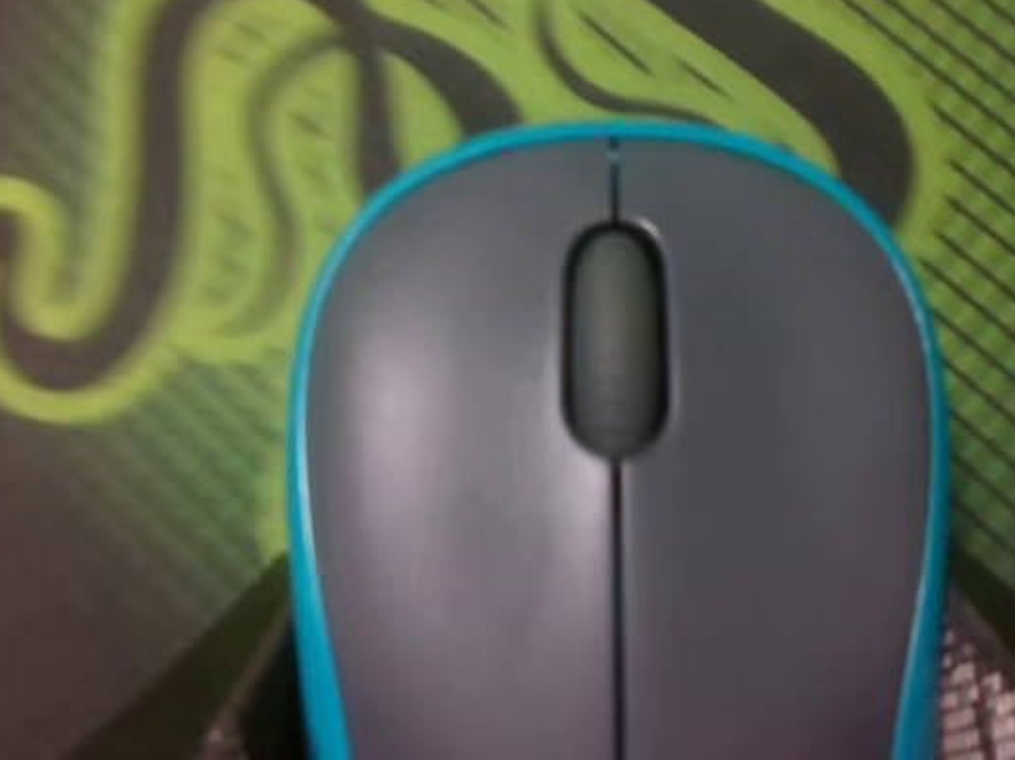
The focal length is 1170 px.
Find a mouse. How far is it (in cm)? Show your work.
Pixel: (622, 471)
Opposite edges: (290, 439), (944, 439)
Span in pixels = 944 − 290 = 654 px
True span ≈ 5.8 cm
Distance from the camera = focal length × true span ÷ span in pixels = 1170 × 5.8 ÷ 654 = 10.4 cm
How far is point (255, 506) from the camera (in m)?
0.139
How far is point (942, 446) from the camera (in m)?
0.107
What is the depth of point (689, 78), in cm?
14.2
